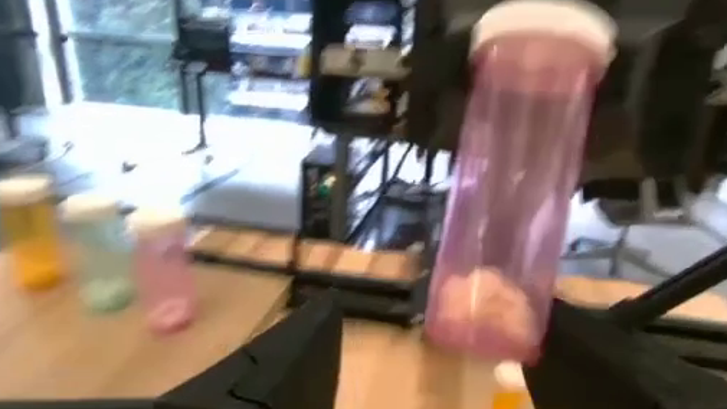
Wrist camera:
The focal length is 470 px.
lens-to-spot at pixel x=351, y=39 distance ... 0.19 meters
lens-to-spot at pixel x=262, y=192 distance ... 3.37 meters
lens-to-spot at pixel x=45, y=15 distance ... 4.23 meters
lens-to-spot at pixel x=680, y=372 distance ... 0.06 meters
